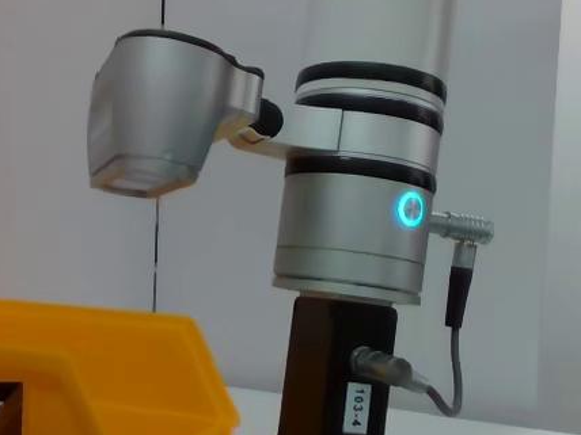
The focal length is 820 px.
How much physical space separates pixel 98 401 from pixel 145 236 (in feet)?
1.208

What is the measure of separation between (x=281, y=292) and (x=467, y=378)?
0.660ft

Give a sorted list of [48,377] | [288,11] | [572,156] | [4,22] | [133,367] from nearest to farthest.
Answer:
[48,377]
[133,367]
[4,22]
[288,11]
[572,156]

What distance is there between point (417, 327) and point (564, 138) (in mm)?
1657

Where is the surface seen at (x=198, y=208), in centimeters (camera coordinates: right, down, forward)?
(-9.6, -1.0, 86.8)

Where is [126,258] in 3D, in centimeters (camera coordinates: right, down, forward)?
(-16.8, 4.2, 84.4)

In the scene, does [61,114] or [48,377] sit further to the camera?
[61,114]

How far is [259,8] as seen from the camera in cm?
84.5

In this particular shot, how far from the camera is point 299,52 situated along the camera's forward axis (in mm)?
832

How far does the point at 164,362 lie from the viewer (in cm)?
50.5

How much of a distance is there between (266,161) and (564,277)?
166.2cm

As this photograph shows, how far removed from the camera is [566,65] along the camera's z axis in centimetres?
230.8

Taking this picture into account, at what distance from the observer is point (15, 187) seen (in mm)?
737

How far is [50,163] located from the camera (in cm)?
76.1

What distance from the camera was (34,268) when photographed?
0.749 m

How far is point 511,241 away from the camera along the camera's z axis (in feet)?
2.575

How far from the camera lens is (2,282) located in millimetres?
725

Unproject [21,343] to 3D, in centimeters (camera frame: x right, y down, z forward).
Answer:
(-17.6, 8.3, 53.5)

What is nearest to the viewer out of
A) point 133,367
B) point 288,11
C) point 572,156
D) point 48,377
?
point 48,377

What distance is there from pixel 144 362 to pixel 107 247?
0.327m

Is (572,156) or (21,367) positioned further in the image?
(572,156)

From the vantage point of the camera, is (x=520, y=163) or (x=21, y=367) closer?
(x=21, y=367)

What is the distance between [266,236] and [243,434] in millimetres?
235
